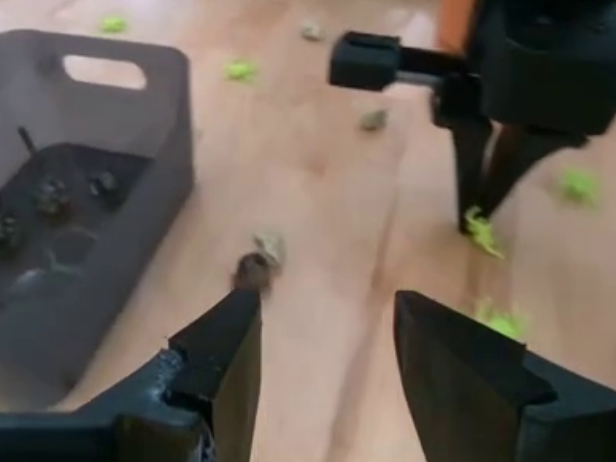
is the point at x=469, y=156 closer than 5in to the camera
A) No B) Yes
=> A) No
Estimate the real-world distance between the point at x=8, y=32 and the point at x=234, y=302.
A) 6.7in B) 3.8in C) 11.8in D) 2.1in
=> C) 11.8in
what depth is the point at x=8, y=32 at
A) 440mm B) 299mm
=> B) 299mm
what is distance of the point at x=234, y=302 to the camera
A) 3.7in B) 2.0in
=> A) 3.7in
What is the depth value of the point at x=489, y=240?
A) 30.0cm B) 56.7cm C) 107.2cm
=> A) 30.0cm
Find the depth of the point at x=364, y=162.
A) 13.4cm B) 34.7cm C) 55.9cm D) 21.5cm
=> B) 34.7cm
